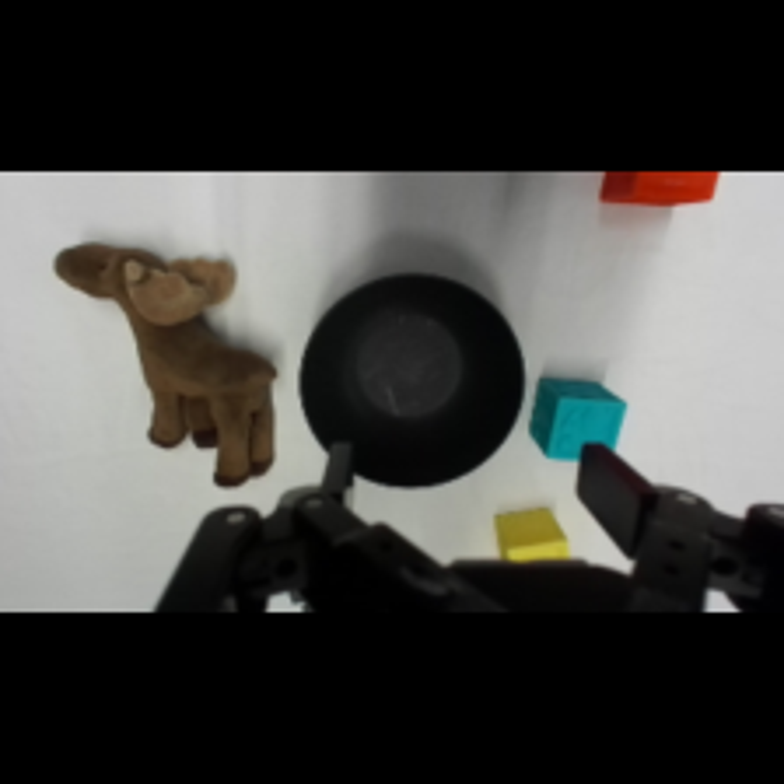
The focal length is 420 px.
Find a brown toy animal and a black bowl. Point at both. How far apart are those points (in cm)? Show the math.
Brown toy animal: at (201, 386), depth: about 33.6 cm
Black bowl: at (425, 379), depth: about 38.1 cm
Difference in the image plane: about 18.1 cm
Depth difference = 38.1 - 33.6 = 4.5 cm
Total distance = sqrt(difference in the image plane^2 + depth difference^2) = sqrt(18.1^2 + 4.5^2) = 18.7 cm
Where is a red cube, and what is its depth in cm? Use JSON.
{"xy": [663, 190], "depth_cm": 29.1}
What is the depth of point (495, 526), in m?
0.431
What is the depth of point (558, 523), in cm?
40.8
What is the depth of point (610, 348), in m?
0.374
